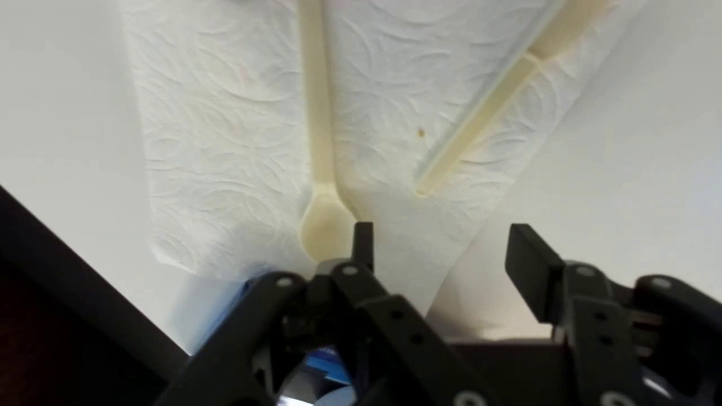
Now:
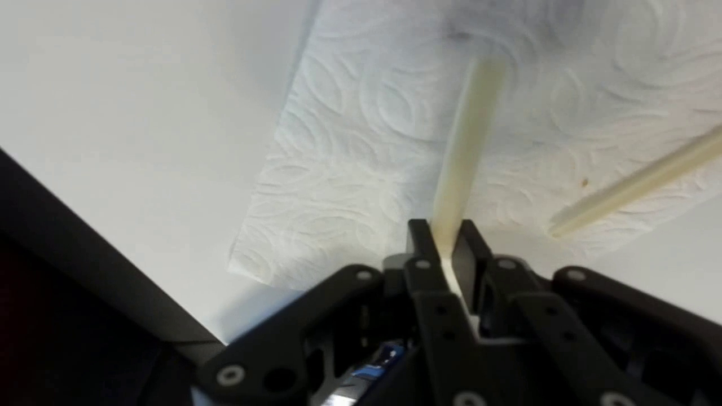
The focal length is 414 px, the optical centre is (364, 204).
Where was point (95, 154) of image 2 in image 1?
[14, 144]
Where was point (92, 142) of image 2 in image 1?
[8, 133]
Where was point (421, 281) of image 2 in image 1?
on the gripper
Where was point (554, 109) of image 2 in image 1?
[350, 56]
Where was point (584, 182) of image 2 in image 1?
[421, 132]
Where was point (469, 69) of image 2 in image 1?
[260, 26]
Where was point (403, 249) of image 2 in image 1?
[296, 222]
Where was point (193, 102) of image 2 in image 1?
[67, 85]
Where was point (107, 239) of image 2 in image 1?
[54, 236]
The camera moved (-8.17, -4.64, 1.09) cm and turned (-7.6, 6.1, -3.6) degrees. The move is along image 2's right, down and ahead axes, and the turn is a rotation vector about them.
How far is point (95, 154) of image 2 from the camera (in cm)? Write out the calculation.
Same point in image 1: (14, 144)
Lens distortion: small
Without the rotation = (14, 144) rotated by (7.6, -6.1, 3.6) degrees = (-77, 50)
Disparity in x = -77 - 95 = -172 px
Pixels from centre = -77 - 364 = -441 px
Depth = (focal length × move right - pixels from centre × move ahead) / disparity = (414 × (-8.17) - (-441) × 1.09) / (-172) = (-3382.38 - (-480.69)) / (-172) = -2901.69 / (-172) = 16.9 cm
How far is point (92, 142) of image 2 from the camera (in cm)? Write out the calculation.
Same point in image 1: (8, 133)
Lens distortion: small
Without the rotation = (8, 133) rotated by (7.6, -6.1, 3.6) degrees = (-85, 36)
Disparity in x = -85 - 92 = -177 px
Pixels from centre = -85 - 364 = -449 px
Depth = (focal length × move right - pixels from centre × move ahead) / disparity = (414 × (-8.17) - (-449) × 1.09) / (-177) = (-3382.38 - (-489.41)) / (-177) = -2892.97 / (-177) = 16.3 cm
